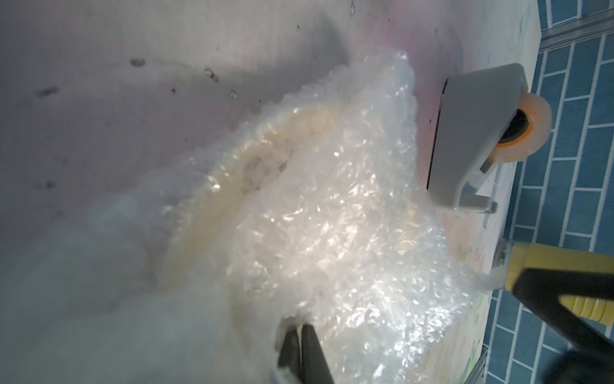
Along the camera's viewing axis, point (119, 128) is 0.06 m out.
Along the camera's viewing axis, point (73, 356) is 0.06 m out.
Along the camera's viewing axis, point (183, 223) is 0.07 m out.
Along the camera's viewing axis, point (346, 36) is 0.11 m out.
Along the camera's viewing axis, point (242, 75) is 0.08 m out.
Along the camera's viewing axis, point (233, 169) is 0.08 m out.
